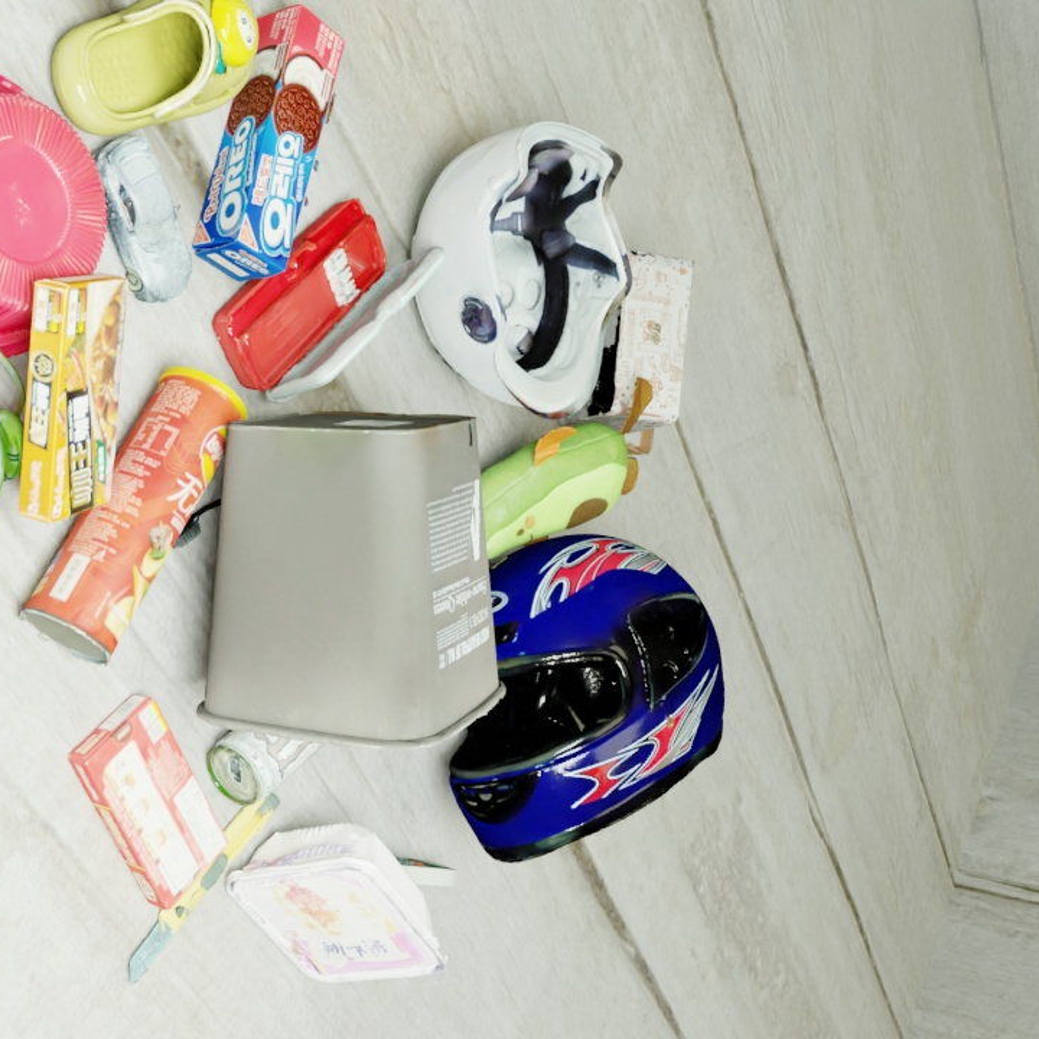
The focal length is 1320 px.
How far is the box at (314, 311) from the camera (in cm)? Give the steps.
Opposite edges: (380, 235), (236, 378)
True span ≈ 16.4 cm
Apparent span = √((380 - 236)² + (378 - 235)²) = 203 px
Depth = focal length × true span / apparent span = 1320 × 16.4 / 203 = 106.6 cm
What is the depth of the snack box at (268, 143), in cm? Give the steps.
Opposite edges: (309, 8), (234, 280)
True span ≈ 22.0 cm
Apparent span = √((309 - 234)² + (280 - 8)²) = 282 px
Depth = focal length × true span / apparent span = 1320 × 22.0 / 282 = 103.0 cm
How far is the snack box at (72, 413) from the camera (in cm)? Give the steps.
Opposite edges: (78, 277), (64, 518)
True span ≈ 15.6 cm
Apparent span = √((78 - 64)² + (518 - 277)²) = 241 px
Depth = focal length × true span / apparent span = 1320 × 15.6 / 241 = 85.4 cm
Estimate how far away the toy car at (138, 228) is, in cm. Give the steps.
Opposite edges: (115, 139), (172, 299)
True span ≈ 12.2 cm
Apparent span = √((172 - 115)² + (299 - 139)²) = 170 px
Depth = focal length × true span / apparent span = 1320 × 12.2 / 170 = 94.7 cm
